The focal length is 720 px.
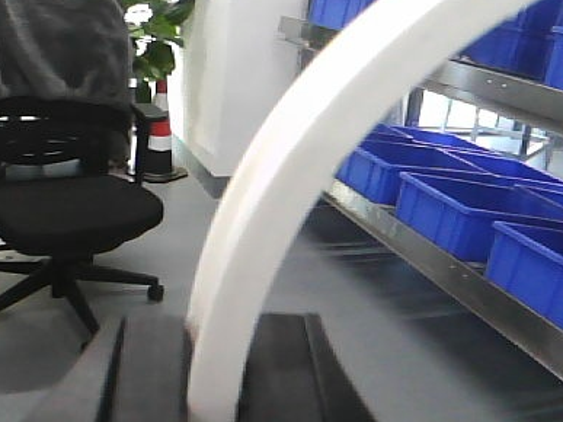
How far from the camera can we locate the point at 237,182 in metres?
0.093

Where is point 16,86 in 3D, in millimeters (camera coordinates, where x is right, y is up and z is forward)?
(-809, 379, 2129)

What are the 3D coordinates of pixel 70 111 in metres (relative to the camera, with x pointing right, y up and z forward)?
(-0.675, 0.318, 2.251)

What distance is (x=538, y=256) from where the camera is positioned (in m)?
1.882

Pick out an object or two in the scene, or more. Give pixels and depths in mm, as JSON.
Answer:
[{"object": "pipe", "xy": [310, 131], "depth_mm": 82}]

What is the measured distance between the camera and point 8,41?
2.079 metres

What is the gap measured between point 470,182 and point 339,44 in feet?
8.049

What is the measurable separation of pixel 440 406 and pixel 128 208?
101.6 centimetres

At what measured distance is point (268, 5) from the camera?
10.130 feet

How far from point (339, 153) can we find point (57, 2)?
2.298 m

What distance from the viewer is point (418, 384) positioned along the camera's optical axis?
7.141 ft

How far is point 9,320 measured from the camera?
83.58 inches

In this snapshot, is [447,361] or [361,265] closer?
[447,361]

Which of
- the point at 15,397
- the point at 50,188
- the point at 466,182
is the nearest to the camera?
the point at 15,397

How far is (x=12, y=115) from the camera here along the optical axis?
7.057 feet

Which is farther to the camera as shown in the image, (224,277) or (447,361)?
(447,361)

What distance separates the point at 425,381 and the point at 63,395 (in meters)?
2.208

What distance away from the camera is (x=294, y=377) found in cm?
9.1
